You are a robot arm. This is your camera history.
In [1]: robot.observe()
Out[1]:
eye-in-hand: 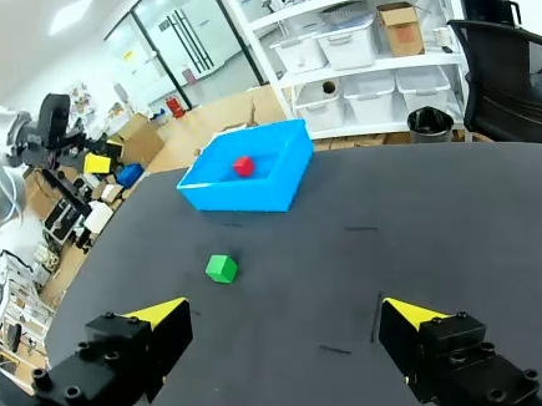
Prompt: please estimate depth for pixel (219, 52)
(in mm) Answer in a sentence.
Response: The distance between the camera and pixel (219, 52) comes out to 3331 mm.

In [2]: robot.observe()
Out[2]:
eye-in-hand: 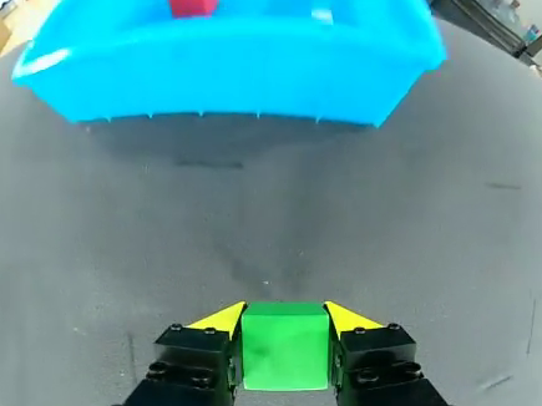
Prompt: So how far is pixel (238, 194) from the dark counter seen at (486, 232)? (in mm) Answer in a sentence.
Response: The straight-line distance between pixel (238, 194) and the dark counter seen at (486, 232) is 161 mm.

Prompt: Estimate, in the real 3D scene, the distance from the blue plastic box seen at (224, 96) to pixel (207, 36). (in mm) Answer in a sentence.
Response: Pixel (207, 36) lies at a distance from the blue plastic box seen at (224, 96) of about 48 mm.

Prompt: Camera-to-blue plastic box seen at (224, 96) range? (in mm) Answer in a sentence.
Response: The blue plastic box seen at (224, 96) sits 129 mm from the camera.

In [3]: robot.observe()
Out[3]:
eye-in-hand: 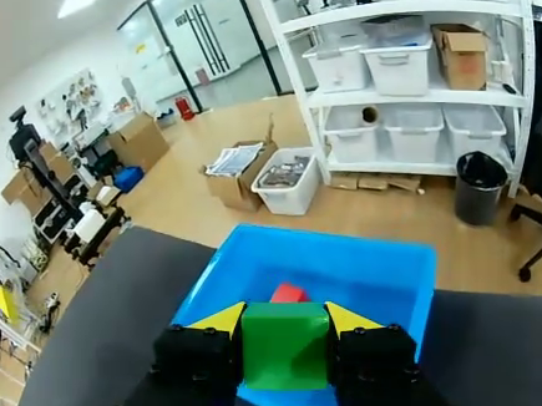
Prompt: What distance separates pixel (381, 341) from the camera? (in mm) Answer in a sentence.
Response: From where the picture was taken, pixel (381, 341) is about 72 mm away.

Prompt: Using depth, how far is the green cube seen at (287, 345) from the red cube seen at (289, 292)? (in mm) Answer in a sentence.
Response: The actual distance between the green cube seen at (287, 345) and the red cube seen at (289, 292) is close to 176 mm.

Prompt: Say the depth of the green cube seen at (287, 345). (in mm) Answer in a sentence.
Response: The depth of the green cube seen at (287, 345) is 90 mm.

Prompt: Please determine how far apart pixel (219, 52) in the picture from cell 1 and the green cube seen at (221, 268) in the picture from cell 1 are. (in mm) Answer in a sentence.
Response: As the crow flies, pixel (219, 52) in the picture from cell 1 to the green cube seen at (221, 268) in the picture from cell 1 is 3803 mm.

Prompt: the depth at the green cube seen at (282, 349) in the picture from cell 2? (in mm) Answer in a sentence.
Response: The estimated depth of the green cube seen at (282, 349) in the picture from cell 2 from the camera is 86 mm.

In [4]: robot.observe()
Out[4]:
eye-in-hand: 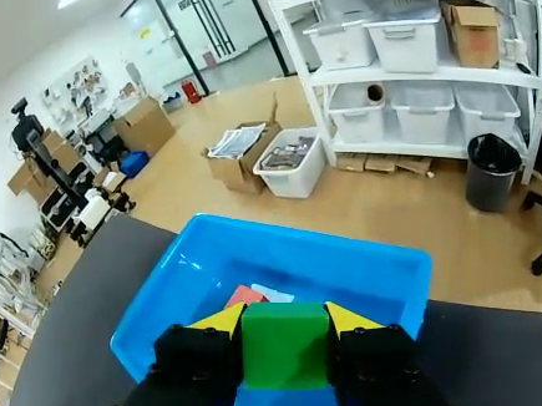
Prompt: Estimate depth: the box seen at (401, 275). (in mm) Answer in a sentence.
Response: Along the camera's viewing axis, the box seen at (401, 275) is 159 mm out.

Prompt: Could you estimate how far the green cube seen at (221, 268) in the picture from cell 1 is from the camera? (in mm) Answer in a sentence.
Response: Seen from the camera, the green cube seen at (221, 268) in the picture from cell 1 lies at a depth of 354 mm.

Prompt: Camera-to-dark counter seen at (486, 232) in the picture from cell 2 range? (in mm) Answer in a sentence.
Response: The distance from the camera to the dark counter seen at (486, 232) in the picture from cell 2 is 132 mm.

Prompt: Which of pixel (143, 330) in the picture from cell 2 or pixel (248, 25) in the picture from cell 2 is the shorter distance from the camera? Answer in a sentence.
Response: Between pixel (143, 330) in the picture from cell 2 and pixel (248, 25) in the picture from cell 2, the lens is nearest to pixel (248, 25) in the picture from cell 2.

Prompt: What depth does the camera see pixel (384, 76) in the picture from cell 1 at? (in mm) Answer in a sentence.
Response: Pixel (384, 76) in the picture from cell 1 sits 1348 mm from the camera.

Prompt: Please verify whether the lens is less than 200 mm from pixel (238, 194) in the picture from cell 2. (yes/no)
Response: yes

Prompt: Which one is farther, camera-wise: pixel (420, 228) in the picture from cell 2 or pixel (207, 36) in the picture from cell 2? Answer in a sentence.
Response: Of pixel (420, 228) in the picture from cell 2 and pixel (207, 36) in the picture from cell 2, the camera is farther from pixel (420, 228) in the picture from cell 2.

